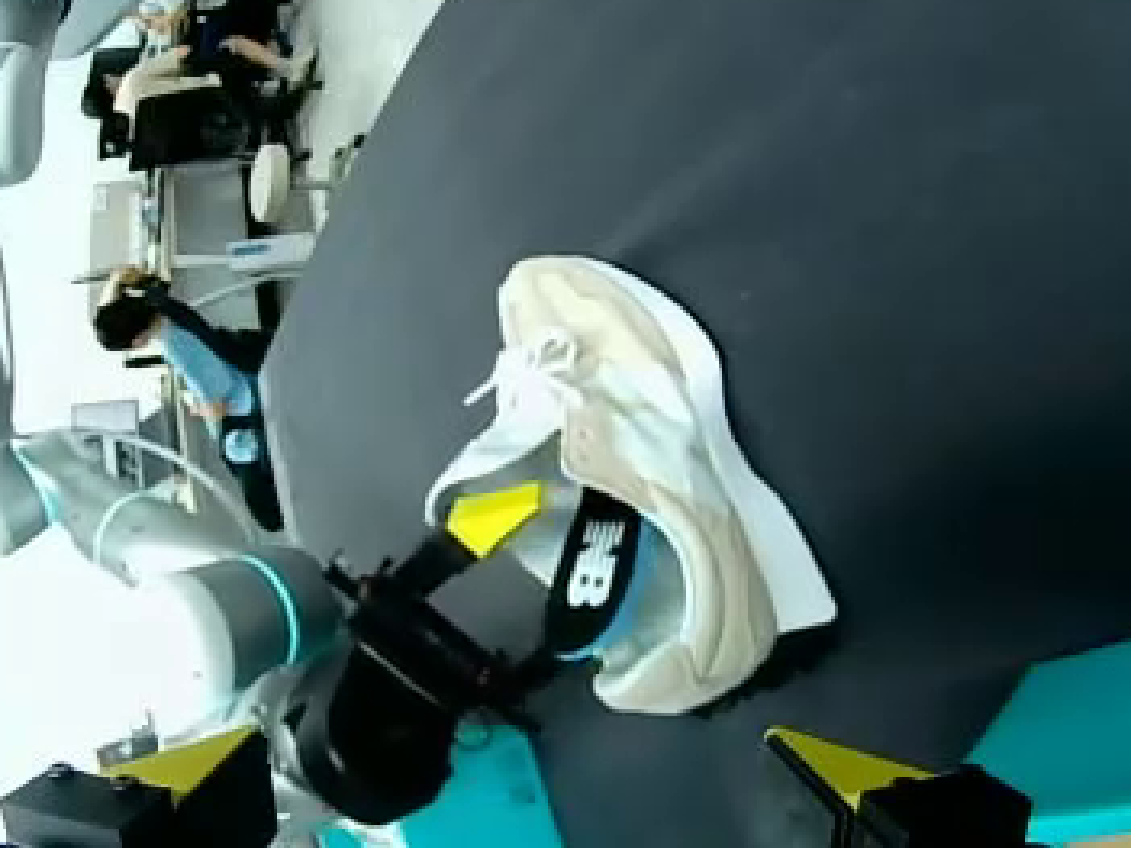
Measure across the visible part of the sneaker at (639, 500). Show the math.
Real size ≈ 19.7 cm
Edge pixels: (501, 357), (771, 638)
Apparent size = √((771 − 501)² + (638 − 357)²) = 390 px
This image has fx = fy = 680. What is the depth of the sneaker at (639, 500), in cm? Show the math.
Depth = focal length × real size ÷ apparent size = 680 × 19.7 ÷ 390 = 34.3 cm
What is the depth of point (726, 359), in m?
0.357
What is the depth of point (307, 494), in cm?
103.6
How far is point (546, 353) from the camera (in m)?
0.336
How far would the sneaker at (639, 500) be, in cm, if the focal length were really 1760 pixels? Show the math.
Depth = focal length × real size ÷ apparent size = 1760 × 19.7 ÷ 390 = 88.9 cm
